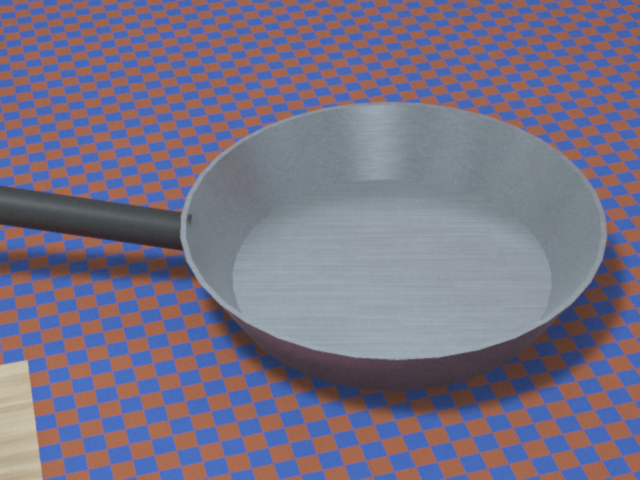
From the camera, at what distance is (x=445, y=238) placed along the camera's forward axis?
0.82 metres

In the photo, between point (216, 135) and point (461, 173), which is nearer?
point (461, 173)

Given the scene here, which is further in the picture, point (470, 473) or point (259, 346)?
point (259, 346)

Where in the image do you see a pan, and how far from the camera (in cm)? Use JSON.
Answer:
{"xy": [372, 240], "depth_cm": 82.3}

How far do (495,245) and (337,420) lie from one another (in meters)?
0.17

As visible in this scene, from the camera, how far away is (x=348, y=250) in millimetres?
816

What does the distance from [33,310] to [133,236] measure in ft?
0.24

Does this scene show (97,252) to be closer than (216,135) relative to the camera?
Yes

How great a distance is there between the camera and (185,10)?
1064mm

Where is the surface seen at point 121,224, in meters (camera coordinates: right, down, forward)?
(-0.112, -0.009, 0.771)

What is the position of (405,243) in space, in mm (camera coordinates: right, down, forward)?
(51, 2, 820)

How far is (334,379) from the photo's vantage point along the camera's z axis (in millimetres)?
724

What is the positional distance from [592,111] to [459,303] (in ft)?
0.76

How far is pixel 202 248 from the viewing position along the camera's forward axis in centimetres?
77.6

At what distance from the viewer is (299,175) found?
0.86m

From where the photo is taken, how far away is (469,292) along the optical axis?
0.78 metres

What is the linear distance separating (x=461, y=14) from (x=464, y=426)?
43.9cm

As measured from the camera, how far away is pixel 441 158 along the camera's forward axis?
865mm
